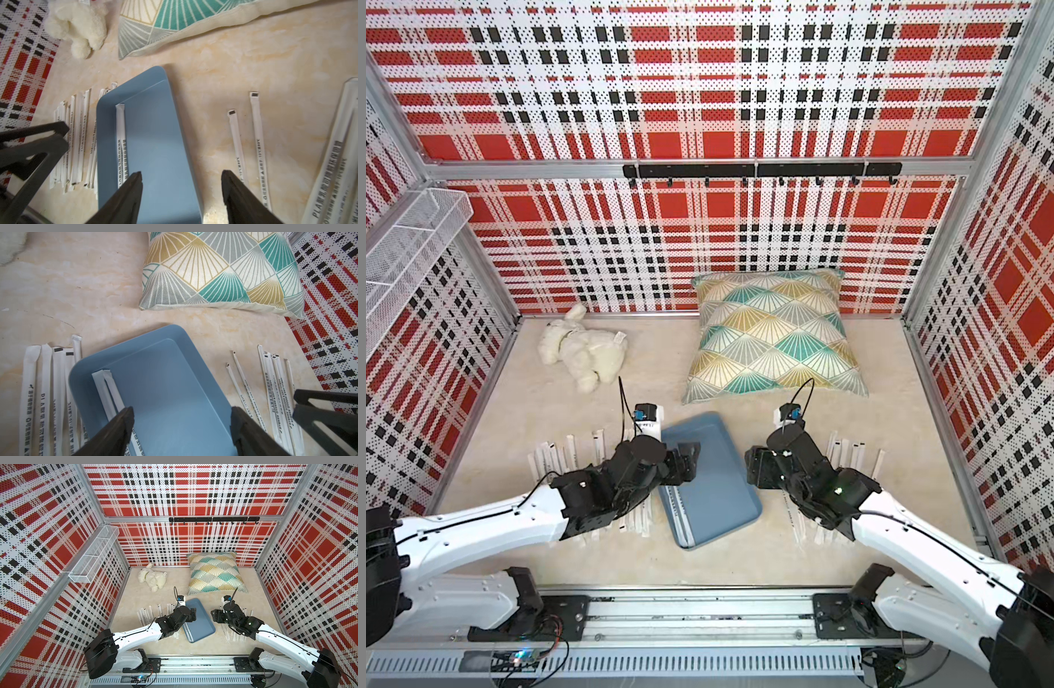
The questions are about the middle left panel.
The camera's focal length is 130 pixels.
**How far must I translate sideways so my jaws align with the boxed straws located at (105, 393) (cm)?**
11.2 cm to the left

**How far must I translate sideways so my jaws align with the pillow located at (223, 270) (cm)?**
7.3 cm to the right

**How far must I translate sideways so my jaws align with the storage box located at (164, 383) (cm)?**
2.9 cm to the left

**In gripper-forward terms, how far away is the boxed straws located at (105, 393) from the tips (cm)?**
7.3 cm

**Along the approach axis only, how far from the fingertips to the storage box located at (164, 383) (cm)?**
10.9 cm

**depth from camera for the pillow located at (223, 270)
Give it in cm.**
21.7 cm

